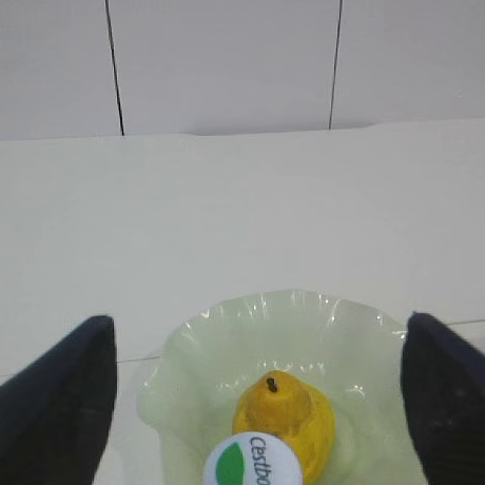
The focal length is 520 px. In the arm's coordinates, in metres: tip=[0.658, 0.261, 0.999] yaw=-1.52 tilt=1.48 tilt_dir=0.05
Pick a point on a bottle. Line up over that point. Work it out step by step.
Bottle: pixel (250, 458)
Going straight down, the gripper lands: below the picture
Offset right in the picture ≈ 0.000 m
Offset up in the picture ≈ 0.021 m
Picture right, in the arm's axes = (cos(yaw), sin(yaw)) = (cos(-1.52), sin(-1.52)) = (0.051, -0.999)
Picture up, in the arm's axes = (-sin(yaw), cos(yaw)) = (0.999, 0.051)
Move = offset right × picture right + offset up × picture up = 0.000 × (0.051, -0.999) + 0.021 × (0.999, 0.051) = (0.021, 0.001) m
Target = tip + move = (0.658, 0.261) + (0.021, 0.001) = (0.679, 0.262) m
Distance to move = √(0.021² + 0.001²) = 0.021 m
Lined up already (within 0.02 m)? 0.021 ≥ 0.02, so no
